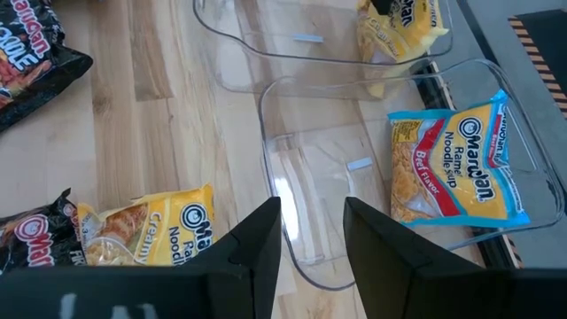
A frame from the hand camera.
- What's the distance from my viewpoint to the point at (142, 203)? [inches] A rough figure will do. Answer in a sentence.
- From the viewpoint of this photo, the point at (142, 203) is 10 in away.
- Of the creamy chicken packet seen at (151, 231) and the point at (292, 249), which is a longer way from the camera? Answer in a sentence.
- Depth comparison of the creamy chicken packet seen at (151, 231) and the point at (292, 249): the farther is the point at (292, 249).
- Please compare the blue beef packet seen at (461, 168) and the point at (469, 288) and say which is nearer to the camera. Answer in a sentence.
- Weighing the blue beef packet seen at (461, 168) against the point at (469, 288) for camera distance, the nearer is the point at (469, 288).
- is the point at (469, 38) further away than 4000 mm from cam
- No
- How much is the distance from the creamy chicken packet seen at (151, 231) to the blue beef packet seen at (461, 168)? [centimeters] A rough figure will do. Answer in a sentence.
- The vector from the creamy chicken packet seen at (151, 231) to the blue beef packet seen at (461, 168) has a length of 30 cm.
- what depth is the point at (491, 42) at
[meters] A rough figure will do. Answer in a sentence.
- From where the picture was taken, the point at (491, 42) is about 1.63 m away.
